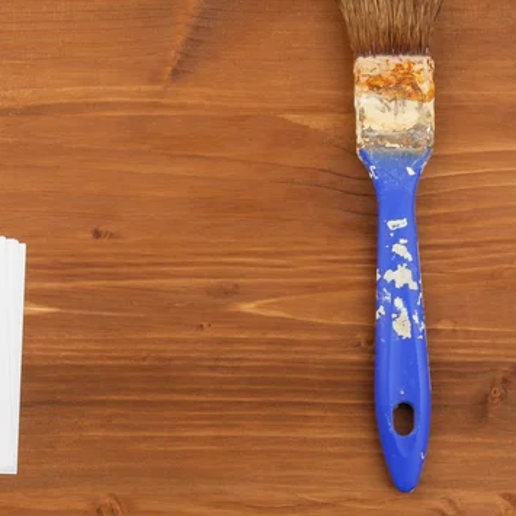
Input: Give me the direct distance from the paint brush near (394, 176) to the brush bristle near (390, 12).
A: 6.1 centimeters
B: 9.3 centimeters
C: 2.7 centimeters
D: 4.0 centimeters
Output: A
Input: What's the range from the camera to the brush bristle?
A: 23.3 centimeters
B: 49.7 centimeters
Output: B
Input: i need the depth for the paint brush
A: 85.8 centimeters
B: 147.9 centimeters
C: 49.8 centimeters
Output: C
